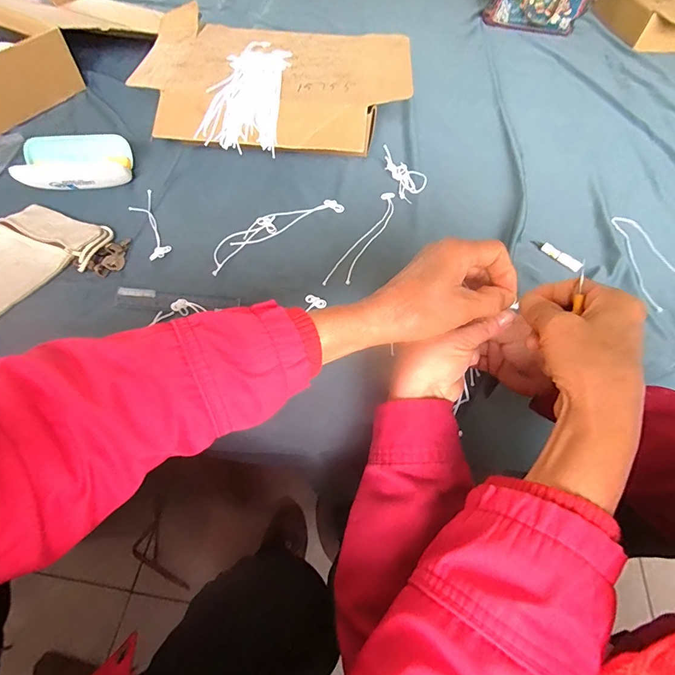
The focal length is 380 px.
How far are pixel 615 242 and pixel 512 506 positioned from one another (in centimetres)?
55.9

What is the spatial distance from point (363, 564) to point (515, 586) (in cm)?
12.1

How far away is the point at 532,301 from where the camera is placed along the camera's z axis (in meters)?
0.31

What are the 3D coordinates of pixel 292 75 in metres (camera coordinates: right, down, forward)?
(-0.075, -0.432, 0.627)

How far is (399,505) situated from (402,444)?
0.146ft

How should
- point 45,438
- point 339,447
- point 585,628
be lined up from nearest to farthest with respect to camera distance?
1. point 585,628
2. point 45,438
3. point 339,447

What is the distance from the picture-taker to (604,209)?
2.114 feet

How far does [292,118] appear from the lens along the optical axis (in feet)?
1.89

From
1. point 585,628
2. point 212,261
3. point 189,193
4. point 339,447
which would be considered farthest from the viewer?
point 189,193

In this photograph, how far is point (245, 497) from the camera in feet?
2.74

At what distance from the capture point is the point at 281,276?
19.64 inches

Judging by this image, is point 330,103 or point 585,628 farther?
point 330,103

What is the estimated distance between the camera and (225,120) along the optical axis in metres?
0.56

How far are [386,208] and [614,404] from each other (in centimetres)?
44.7

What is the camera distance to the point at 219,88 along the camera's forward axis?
23.17 inches

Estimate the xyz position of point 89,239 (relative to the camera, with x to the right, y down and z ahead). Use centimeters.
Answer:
(-34.6, -13.7, 52.6)

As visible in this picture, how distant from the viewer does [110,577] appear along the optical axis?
0.74 metres

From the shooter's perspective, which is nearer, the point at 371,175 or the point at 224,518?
the point at 371,175

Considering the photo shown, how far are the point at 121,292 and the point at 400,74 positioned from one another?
550 millimetres

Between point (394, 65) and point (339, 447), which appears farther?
point (394, 65)

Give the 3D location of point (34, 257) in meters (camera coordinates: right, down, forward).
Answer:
(-0.404, -0.106, 0.501)

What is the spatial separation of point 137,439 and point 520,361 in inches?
13.95

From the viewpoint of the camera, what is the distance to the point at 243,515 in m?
0.82
